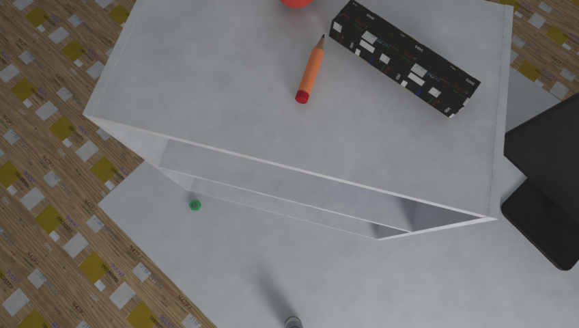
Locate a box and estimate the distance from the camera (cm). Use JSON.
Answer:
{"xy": [403, 59], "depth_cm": 40.4}

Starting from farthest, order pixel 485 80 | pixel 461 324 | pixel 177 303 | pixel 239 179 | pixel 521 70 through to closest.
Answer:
pixel 521 70 → pixel 177 303 → pixel 461 324 → pixel 239 179 → pixel 485 80

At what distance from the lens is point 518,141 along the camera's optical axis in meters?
0.78

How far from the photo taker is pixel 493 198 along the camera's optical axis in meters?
0.39

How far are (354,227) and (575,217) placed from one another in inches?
20.79

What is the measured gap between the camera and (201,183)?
858mm

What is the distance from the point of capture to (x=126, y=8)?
2.02m

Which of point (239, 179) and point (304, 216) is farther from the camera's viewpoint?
point (304, 216)

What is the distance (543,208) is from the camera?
0.87m

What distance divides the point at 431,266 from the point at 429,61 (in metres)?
0.60

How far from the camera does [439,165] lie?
1.320 ft

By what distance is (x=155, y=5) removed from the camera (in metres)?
0.46

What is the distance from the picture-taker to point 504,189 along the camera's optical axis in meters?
0.89

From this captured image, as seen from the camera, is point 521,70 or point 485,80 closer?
point 485,80

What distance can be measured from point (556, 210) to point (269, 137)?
0.84 meters

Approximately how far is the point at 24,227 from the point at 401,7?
1.97m

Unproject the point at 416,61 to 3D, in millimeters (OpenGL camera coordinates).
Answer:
(158, 126, -403)

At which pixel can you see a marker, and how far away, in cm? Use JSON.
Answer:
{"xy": [310, 72], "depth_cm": 41.4}

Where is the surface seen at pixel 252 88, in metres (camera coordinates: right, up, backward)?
(-0.048, 0.098, -0.424)
